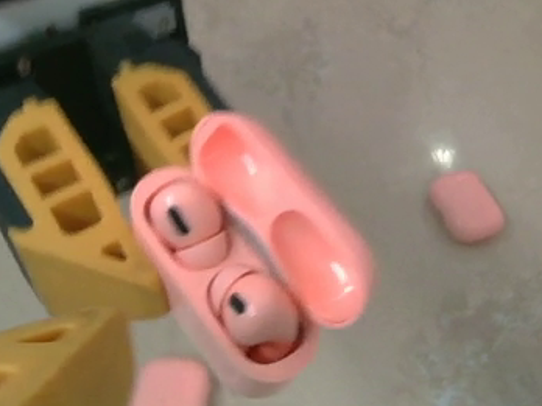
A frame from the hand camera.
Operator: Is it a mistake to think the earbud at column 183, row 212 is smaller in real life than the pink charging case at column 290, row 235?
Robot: no
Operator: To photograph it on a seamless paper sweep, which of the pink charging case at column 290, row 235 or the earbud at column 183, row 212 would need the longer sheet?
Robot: the pink charging case
